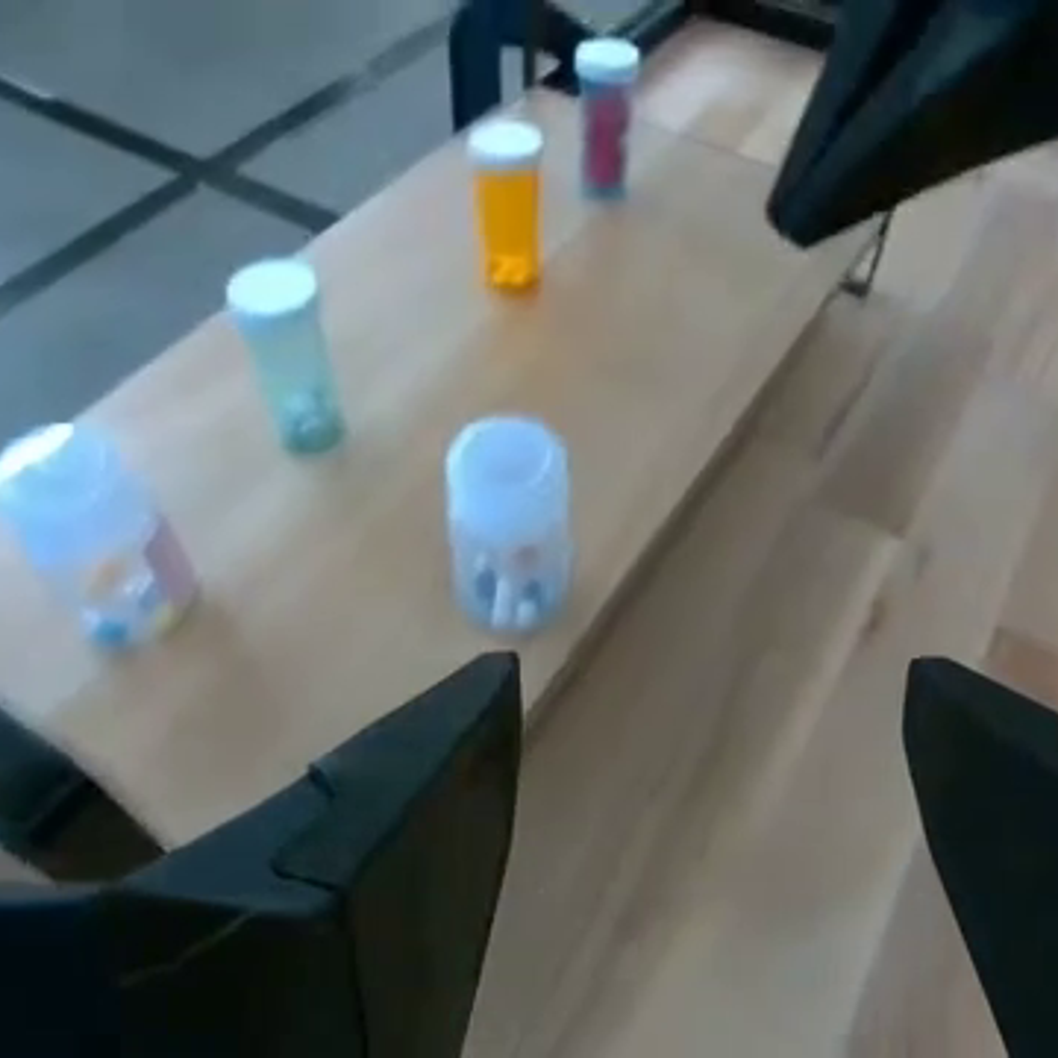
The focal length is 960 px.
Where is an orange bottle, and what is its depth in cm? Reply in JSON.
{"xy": [504, 142], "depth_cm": 34.2}
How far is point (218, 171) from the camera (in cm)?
202.4
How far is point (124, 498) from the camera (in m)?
0.244
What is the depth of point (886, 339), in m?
0.450
